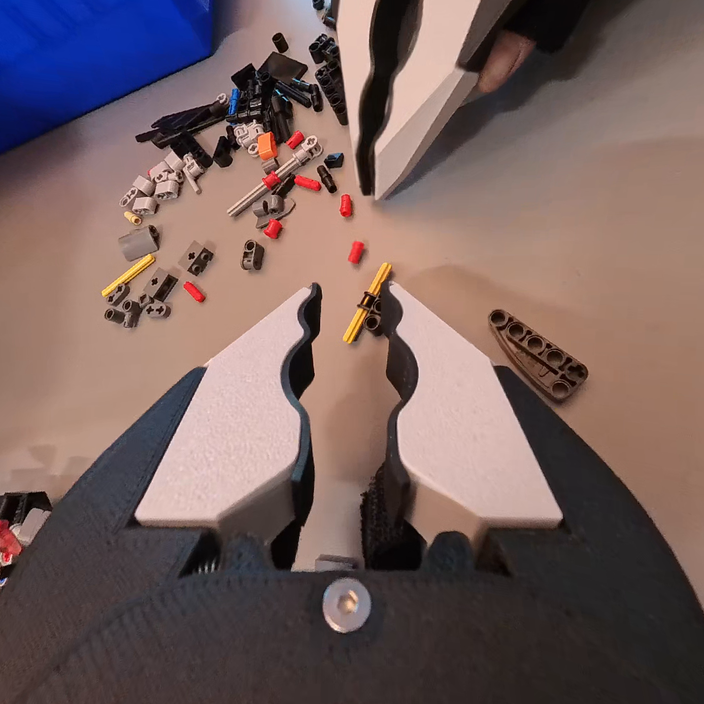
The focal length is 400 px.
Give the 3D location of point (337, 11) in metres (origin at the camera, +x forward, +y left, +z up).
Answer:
(0.144, 0.005, 0.131)

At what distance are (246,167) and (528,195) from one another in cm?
15.5

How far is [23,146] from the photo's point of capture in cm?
32.0

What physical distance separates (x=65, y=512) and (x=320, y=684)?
48mm

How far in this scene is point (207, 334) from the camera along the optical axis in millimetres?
207

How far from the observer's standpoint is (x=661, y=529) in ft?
0.417

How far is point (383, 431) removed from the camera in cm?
16.4

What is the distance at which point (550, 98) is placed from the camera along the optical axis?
170 millimetres

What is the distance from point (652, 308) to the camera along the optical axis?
0.140m

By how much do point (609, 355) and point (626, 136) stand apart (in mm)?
91

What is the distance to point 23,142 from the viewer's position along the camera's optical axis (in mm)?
319

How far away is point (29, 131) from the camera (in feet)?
1.007

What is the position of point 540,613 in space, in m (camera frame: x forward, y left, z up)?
(0.050, -0.023, -0.031)

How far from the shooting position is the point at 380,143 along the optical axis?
155mm

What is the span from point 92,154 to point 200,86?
3.85 inches

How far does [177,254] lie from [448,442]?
207 millimetres

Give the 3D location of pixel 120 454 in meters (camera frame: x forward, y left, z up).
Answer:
(0.074, 0.042, -0.018)
